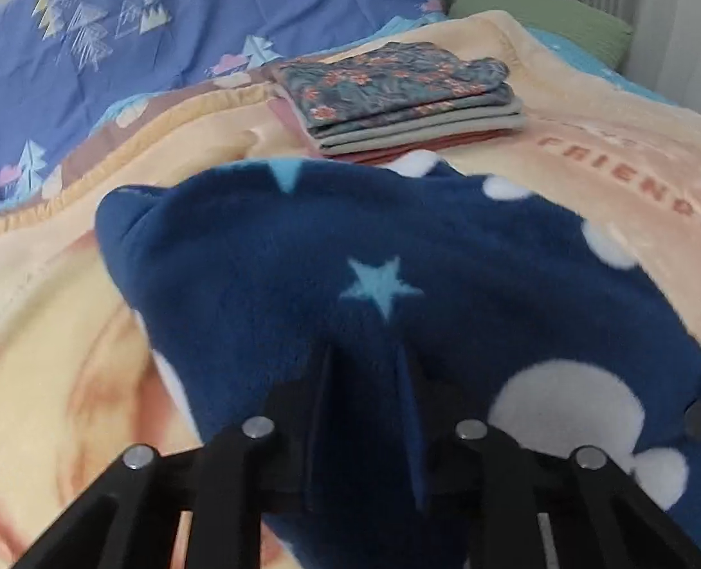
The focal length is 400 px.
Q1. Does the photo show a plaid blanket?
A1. no

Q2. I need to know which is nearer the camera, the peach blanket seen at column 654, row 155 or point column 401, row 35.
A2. peach blanket seen at column 654, row 155

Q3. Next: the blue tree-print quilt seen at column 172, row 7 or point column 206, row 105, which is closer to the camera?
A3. point column 206, row 105

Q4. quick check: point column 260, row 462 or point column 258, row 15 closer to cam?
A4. point column 260, row 462

